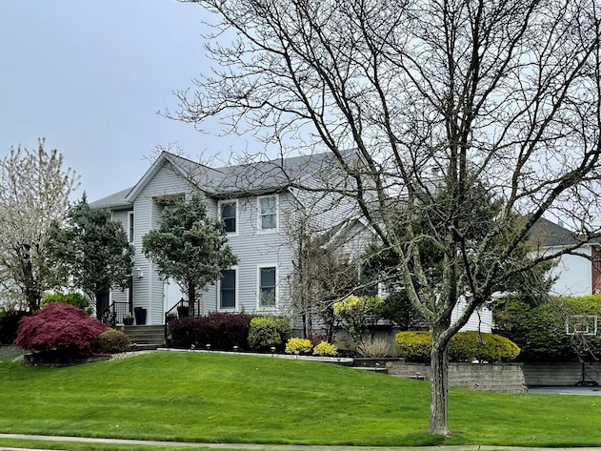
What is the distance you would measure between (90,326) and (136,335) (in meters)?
3.24

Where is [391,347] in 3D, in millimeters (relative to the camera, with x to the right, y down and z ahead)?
(3244, 4325, 25113)

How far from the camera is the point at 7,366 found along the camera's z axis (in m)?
25.5

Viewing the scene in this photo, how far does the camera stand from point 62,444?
44.4 feet

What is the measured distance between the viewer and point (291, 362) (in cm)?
2195

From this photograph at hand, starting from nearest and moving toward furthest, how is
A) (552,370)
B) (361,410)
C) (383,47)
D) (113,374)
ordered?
1. (383,47)
2. (361,410)
3. (113,374)
4. (552,370)

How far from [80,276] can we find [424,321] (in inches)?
560

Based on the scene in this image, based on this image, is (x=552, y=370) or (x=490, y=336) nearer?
(x=490, y=336)

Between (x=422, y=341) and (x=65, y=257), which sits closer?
(x=422, y=341)

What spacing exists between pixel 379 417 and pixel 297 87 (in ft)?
25.4

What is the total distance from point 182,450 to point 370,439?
3391 millimetres

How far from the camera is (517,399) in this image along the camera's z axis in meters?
19.7

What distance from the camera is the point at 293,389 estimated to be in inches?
724

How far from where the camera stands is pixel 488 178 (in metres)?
11.7

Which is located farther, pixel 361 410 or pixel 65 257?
pixel 65 257

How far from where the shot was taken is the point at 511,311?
28.4 meters

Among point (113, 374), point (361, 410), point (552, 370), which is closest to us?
point (361, 410)

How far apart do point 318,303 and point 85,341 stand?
1376cm

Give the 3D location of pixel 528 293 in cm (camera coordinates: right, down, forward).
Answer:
(416, 124, 1295)

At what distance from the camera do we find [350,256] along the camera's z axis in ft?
85.4

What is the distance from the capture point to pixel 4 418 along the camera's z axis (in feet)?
59.8

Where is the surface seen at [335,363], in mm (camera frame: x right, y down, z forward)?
(1133, 4442, 22765)

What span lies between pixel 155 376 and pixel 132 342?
23.0 feet
